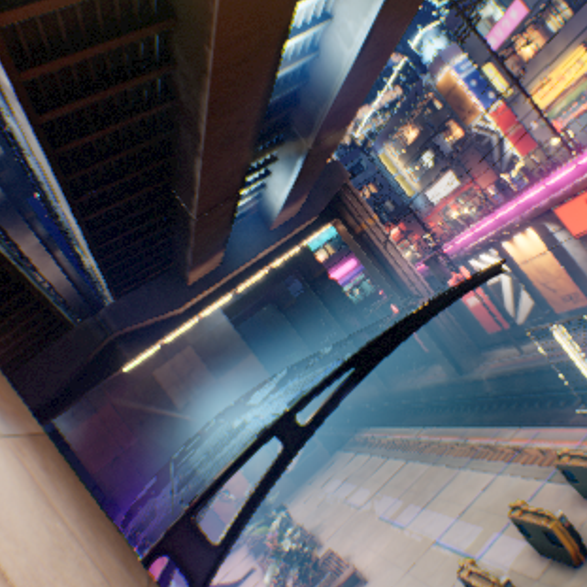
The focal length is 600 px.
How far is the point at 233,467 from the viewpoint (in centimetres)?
1306

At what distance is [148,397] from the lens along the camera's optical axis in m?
42.2

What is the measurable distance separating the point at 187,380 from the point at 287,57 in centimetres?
2816

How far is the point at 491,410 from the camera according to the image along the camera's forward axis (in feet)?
103

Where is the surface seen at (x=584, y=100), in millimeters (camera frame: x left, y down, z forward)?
(-19182, -12689, 36524)

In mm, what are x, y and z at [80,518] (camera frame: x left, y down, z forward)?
(1423, 1522, 4590)

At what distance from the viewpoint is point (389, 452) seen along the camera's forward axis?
110 ft

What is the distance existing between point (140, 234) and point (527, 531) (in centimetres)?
1827

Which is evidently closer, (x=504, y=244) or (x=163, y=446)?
(x=504, y=244)

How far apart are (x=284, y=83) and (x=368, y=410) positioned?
125ft

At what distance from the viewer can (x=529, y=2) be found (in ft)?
104

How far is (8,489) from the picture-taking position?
354cm

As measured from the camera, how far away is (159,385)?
42408 millimetres

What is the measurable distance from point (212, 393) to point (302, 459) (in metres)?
7.57

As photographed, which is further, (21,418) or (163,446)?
(163,446)

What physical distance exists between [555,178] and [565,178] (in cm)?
38

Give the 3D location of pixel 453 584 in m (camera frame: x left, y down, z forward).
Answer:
(-4.66, 8.15, 17.41)

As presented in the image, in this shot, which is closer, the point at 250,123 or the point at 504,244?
the point at 250,123

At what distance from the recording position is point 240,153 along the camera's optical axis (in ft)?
62.6

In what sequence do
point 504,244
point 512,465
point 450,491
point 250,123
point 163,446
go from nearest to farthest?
point 250,123, point 512,465, point 450,491, point 504,244, point 163,446

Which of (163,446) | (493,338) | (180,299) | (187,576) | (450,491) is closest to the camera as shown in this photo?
(187,576)

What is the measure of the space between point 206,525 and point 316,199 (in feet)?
72.4

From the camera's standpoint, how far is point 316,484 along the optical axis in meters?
39.3
